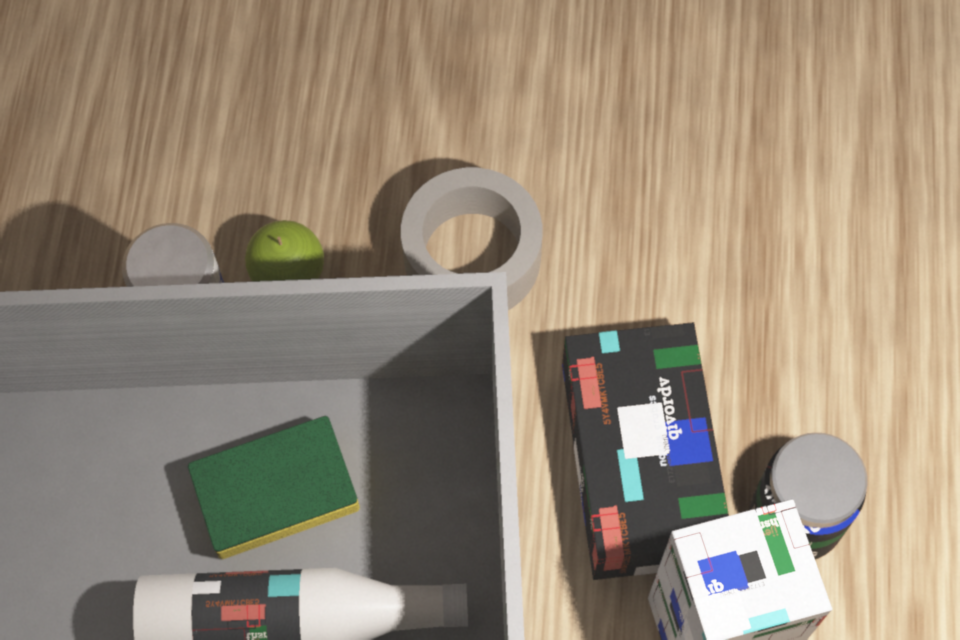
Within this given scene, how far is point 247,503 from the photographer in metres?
1.23

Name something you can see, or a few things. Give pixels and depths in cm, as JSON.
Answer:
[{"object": "box", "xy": [640, 443], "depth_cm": 120.9}, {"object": "jar", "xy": [816, 486], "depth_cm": 115.6}]

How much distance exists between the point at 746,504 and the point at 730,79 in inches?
14.40

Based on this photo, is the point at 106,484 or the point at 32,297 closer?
the point at 32,297

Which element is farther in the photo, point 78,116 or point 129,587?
point 78,116

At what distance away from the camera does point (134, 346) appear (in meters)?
1.22

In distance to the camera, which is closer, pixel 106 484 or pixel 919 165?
pixel 106 484

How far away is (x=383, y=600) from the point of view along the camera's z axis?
117.9cm

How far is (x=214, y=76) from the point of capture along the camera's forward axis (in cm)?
140.2

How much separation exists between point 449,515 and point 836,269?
1.197 feet

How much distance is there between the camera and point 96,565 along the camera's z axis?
1239 millimetres

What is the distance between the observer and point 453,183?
1.31 m

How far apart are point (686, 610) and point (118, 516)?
0.44 meters

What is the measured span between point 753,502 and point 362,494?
289mm

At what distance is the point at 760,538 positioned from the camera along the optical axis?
105.9 cm

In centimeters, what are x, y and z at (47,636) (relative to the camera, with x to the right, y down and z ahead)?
(-31.3, 22.9, 121.9)

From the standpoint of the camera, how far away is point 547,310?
51.89 inches

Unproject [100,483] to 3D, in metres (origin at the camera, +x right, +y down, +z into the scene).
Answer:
(-0.285, 0.123, 1.263)
